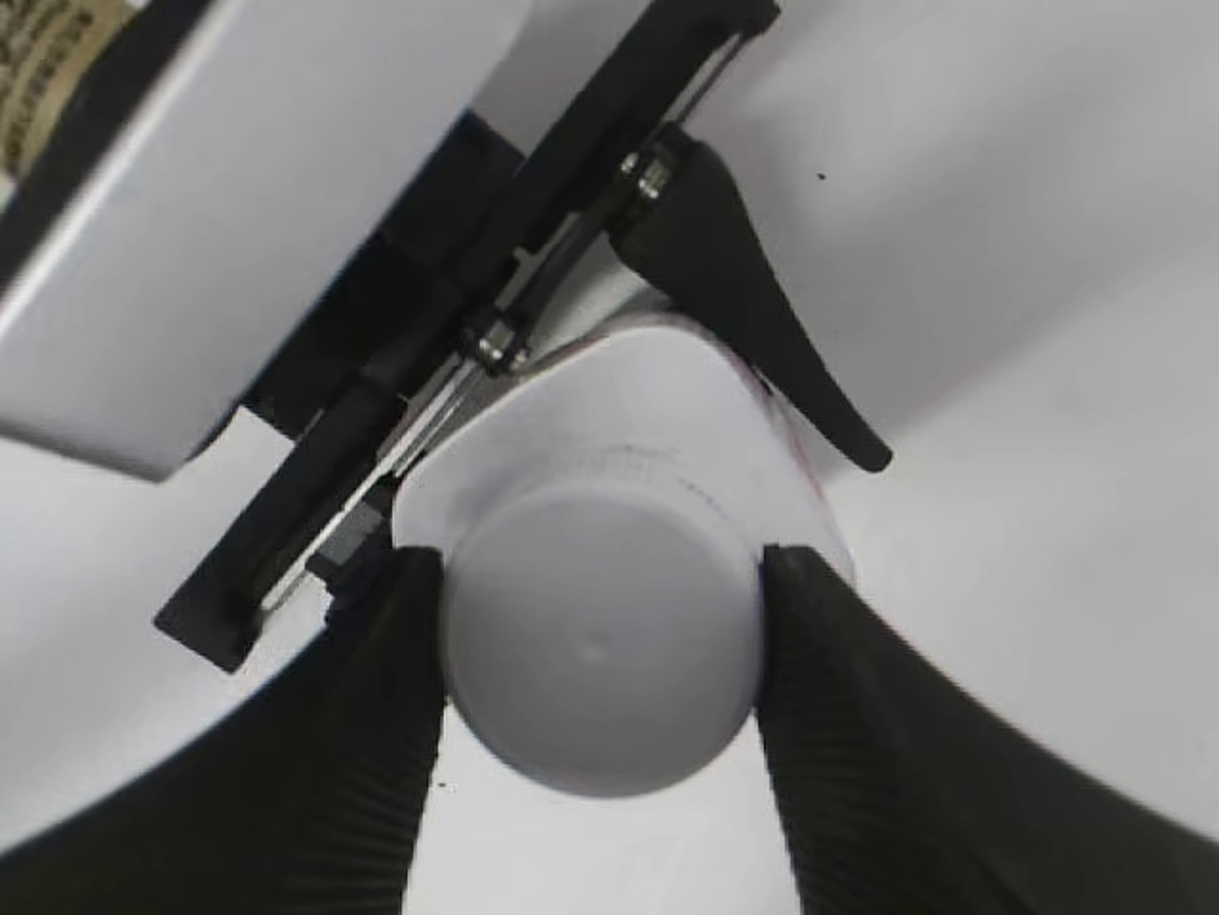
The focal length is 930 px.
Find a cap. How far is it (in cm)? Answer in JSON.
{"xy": [595, 658], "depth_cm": 10.4}
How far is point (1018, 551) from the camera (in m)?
0.22
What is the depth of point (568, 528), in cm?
10.2
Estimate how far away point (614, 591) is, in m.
0.10
